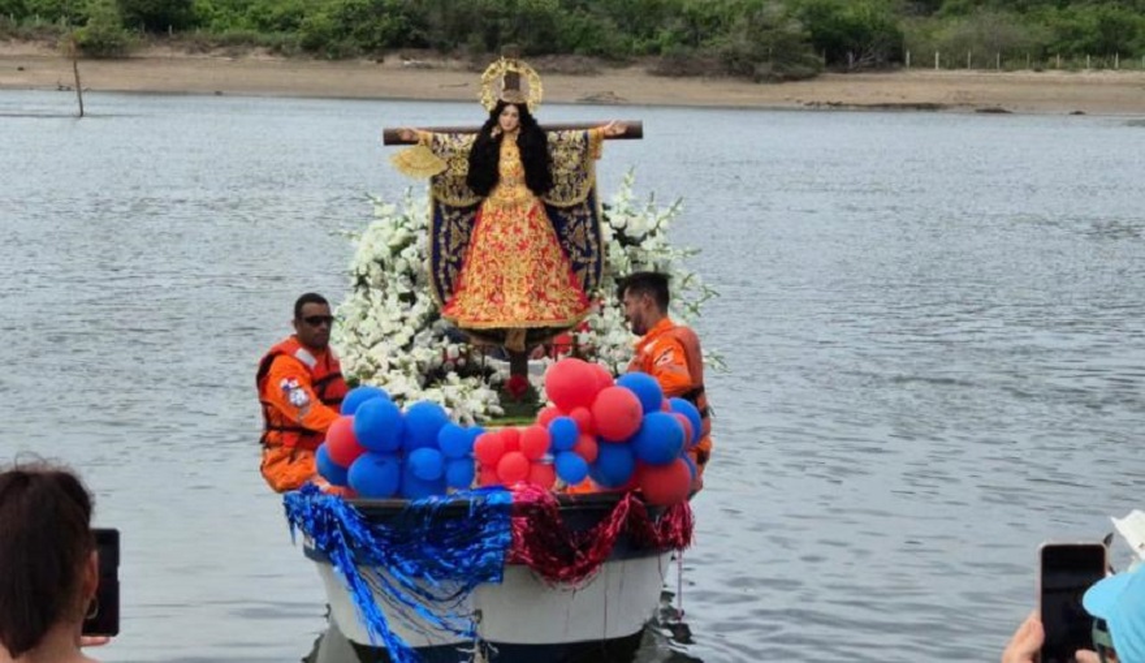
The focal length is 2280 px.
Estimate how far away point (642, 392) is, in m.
9.789
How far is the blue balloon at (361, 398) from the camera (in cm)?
986.7
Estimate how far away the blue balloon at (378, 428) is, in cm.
954.7
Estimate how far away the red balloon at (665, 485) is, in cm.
1000.0
